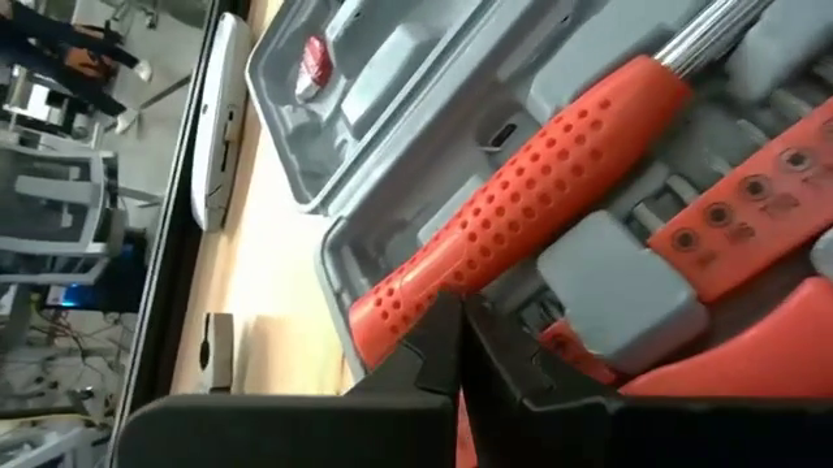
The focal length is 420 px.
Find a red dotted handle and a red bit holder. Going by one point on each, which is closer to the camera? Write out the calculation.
Red dotted handle: at (521, 209), depth: about 10.4 cm
Red bit holder: at (742, 209), depth: about 8.2 cm
Depths: 8.2 < 10.4
Answer: red bit holder
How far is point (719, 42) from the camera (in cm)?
9.0
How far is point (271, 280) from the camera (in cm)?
21.6
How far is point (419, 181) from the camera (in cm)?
14.1
